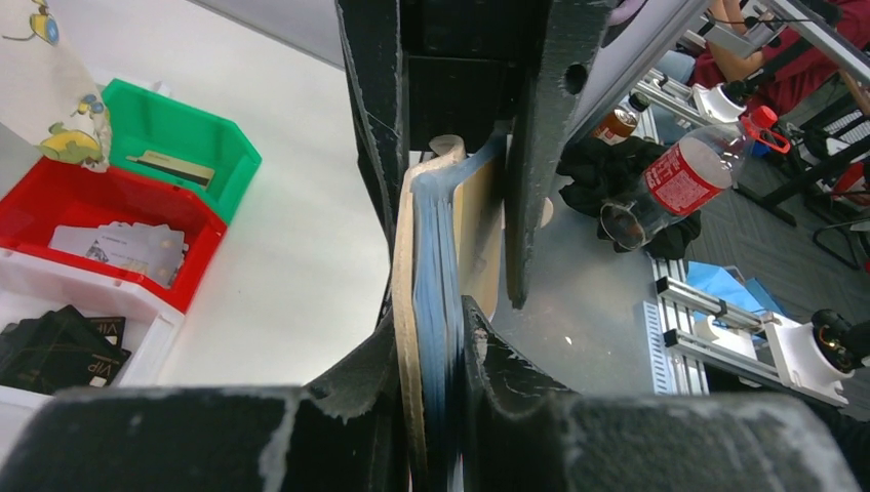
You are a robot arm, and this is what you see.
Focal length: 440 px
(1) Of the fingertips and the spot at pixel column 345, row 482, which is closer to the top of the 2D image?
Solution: The fingertips.
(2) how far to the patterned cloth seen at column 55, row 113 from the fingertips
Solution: Around 38.2 cm.
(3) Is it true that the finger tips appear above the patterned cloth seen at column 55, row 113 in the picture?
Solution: No.
